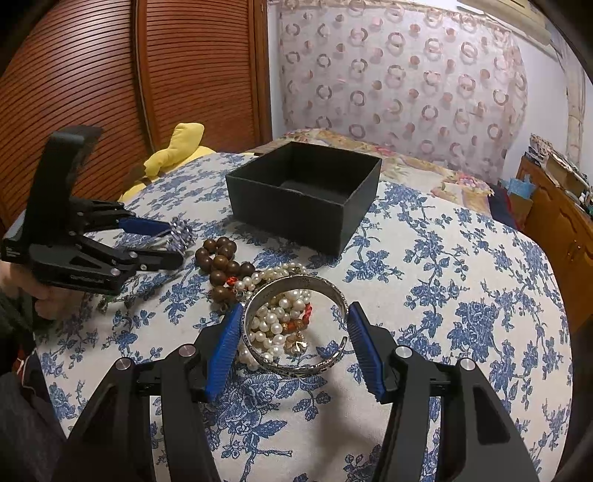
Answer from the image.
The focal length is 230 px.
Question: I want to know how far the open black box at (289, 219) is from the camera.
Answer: It's roughly 0.204 meters from the lens.

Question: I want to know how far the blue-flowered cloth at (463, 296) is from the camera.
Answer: It's roughly 0.163 meters from the lens.

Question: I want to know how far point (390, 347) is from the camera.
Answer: It's roughly 0.079 meters from the lens.

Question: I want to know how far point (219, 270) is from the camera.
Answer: It's roughly 0.175 meters from the lens.

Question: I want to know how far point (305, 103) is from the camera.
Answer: It's roughly 1.885 meters from the lens.

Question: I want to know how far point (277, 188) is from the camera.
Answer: It's roughly 0.189 meters from the lens.

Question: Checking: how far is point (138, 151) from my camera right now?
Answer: Somewhere near 0.700 meters.

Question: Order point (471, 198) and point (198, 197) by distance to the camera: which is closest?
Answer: Point (198, 197) is closest.

